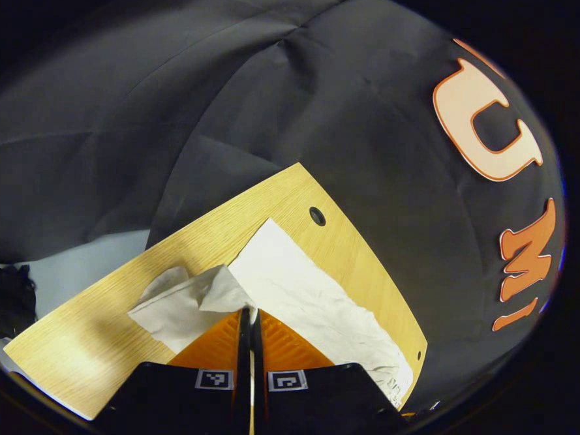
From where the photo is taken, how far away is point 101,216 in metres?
0.471

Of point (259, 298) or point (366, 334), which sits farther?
point (366, 334)

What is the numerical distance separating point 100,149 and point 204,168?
30.9 centimetres

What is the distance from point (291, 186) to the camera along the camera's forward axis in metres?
0.550

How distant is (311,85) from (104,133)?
550 mm

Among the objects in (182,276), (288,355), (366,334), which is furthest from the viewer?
(366,334)

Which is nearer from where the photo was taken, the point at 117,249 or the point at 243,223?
the point at 243,223

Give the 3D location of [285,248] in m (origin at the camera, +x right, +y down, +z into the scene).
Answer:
(-0.008, 0.068, 0.396)

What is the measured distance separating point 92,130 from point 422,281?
3.584 ft

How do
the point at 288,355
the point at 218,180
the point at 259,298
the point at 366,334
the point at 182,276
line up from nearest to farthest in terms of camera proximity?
the point at 288,355, the point at 182,276, the point at 259,298, the point at 366,334, the point at 218,180

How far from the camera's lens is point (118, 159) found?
1.173 feet

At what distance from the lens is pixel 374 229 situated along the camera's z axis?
26.28 inches

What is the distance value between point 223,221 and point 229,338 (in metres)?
0.255

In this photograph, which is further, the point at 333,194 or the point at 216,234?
the point at 333,194

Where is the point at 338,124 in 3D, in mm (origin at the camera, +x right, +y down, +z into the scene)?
(154, -306, 546)

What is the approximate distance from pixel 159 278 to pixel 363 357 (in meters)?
0.487

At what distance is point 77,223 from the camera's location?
39.9 centimetres

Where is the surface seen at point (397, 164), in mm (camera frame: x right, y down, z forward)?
(314, -172, 525)

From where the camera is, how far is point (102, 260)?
55.1cm

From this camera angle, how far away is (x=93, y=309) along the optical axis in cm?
12.4

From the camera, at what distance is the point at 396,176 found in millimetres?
546

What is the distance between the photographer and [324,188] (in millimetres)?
687

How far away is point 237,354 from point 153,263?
0.629 feet
